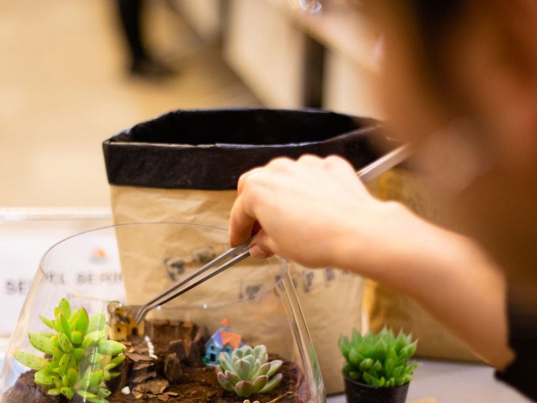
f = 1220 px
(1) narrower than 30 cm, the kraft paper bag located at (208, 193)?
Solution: yes
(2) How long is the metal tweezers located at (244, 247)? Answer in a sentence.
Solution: It measures roughly 25.8 cm.
